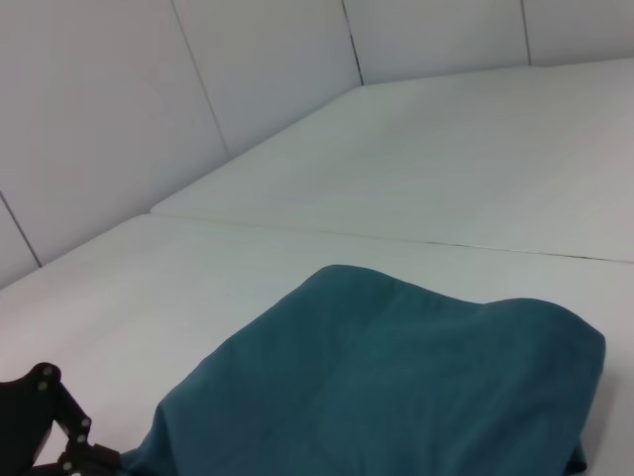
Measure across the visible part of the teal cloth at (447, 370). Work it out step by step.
Actual span ≈ 26.6 cm
Endpoints: (194, 370), (601, 370)
Span in pixels = 601 - 194 = 407 px
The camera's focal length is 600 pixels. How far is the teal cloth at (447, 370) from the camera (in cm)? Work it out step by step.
Depth = focal length · actual span / span in pixels = 600 · 26.6 / 407 = 39.2 cm
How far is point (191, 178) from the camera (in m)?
1.06
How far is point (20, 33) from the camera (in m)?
0.84
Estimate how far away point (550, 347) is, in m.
0.34
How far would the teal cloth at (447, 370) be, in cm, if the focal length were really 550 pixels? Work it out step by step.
Depth = focal length · actual span / span in pixels = 550 · 26.6 / 407 = 35.9 cm
